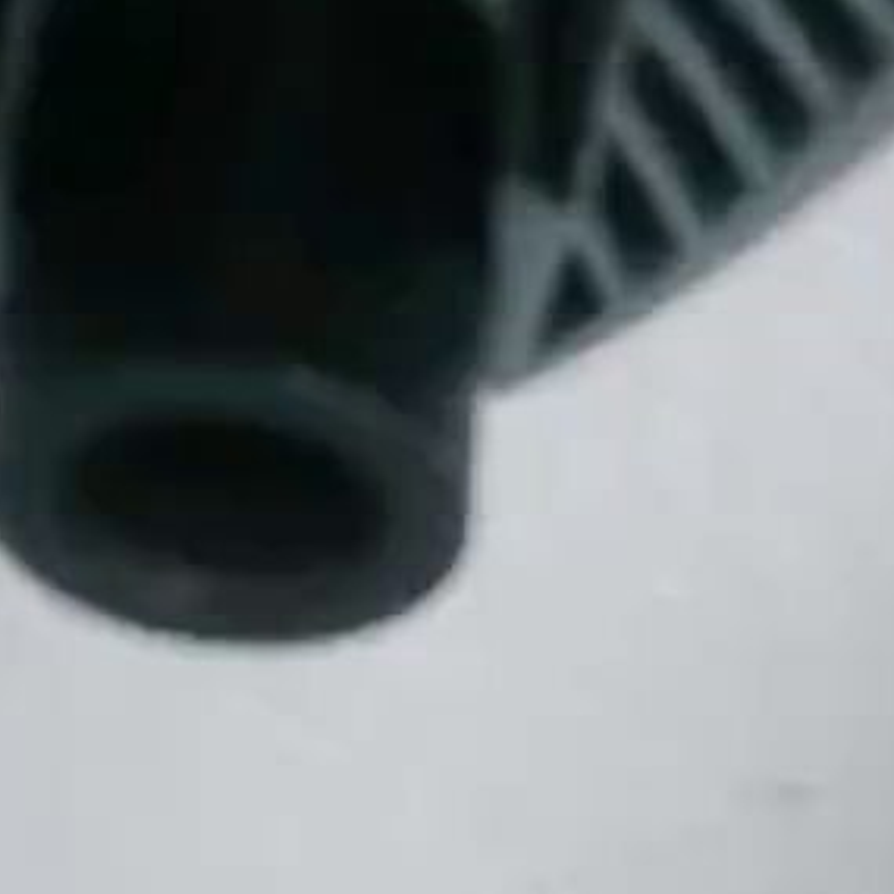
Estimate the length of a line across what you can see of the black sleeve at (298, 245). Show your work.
Physical span ≈ 3.7 cm
Opposite edges: (14, 213), (494, 267)
Apparent span = sqrt((494 - 14)^2 + (267 - 213)^2) = 483 px
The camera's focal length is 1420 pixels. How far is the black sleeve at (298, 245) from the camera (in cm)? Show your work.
Distance from the camera = focal length * physical span / apparent span = 1420 * 3.7 / 483 = 10.9 cm
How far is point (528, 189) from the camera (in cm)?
11.3
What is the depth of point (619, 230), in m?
0.12
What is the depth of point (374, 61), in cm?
11.1
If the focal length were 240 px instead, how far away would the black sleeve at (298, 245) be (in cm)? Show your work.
Distance from the camera = focal length * physical span / apparent span = 240 * 3.7 / 483 = 1.8 cm
